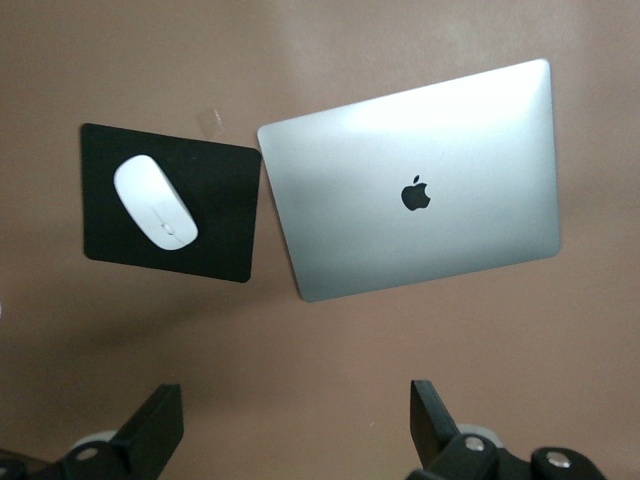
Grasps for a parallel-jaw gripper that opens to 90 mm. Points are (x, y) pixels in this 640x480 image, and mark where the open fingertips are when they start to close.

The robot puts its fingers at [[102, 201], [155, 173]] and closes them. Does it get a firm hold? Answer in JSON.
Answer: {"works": false, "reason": "finger_hits_object"}

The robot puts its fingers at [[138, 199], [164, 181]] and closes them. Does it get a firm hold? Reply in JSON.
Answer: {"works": false, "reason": "too_narrow"}

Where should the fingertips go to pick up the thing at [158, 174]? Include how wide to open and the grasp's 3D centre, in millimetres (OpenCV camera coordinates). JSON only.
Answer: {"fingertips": [[120, 204], [185, 178]], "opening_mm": 86, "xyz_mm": [-194, -60, 439]}

